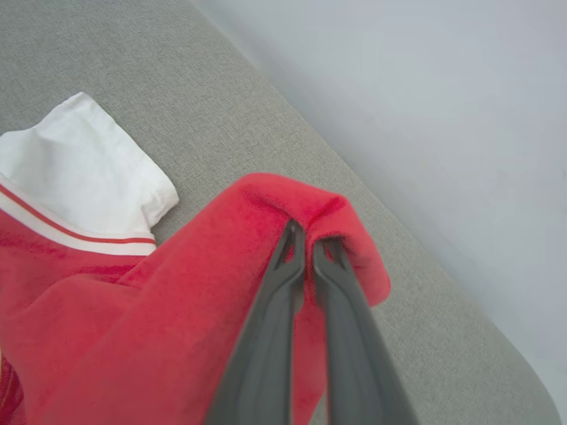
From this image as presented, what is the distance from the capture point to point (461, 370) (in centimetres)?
28.3

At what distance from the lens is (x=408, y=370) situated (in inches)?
10.36

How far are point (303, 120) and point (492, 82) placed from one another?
0.746ft

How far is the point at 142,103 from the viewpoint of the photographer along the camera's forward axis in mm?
284

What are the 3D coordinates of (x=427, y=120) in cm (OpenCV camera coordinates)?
(20.7, -13.4, 39.7)

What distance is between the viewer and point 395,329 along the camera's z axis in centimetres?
27.5

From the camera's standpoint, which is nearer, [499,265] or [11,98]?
[11,98]

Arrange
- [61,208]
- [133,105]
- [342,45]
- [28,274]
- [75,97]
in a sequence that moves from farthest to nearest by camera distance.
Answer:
[342,45], [133,105], [75,97], [61,208], [28,274]

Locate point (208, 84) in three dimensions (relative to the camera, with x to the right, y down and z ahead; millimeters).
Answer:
(-83, -142, 322)

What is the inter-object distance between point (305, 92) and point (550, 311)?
1.860 ft

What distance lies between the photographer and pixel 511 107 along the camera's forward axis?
1.029 feet

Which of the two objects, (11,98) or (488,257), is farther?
(488,257)

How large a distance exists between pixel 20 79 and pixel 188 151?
0.155m

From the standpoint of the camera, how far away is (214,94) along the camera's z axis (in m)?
0.319

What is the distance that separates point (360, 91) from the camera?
0.445 m

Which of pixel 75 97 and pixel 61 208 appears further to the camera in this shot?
pixel 75 97

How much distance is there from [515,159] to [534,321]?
328 millimetres

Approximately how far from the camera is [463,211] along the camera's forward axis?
44.3 centimetres

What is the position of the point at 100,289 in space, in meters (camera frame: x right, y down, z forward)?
(-0.112, 0.047, 0.182)

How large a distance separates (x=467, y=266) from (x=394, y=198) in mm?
184

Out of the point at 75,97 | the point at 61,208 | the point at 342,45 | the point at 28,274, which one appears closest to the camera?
the point at 28,274

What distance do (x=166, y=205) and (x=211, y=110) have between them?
125 mm

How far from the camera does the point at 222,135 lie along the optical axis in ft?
0.978
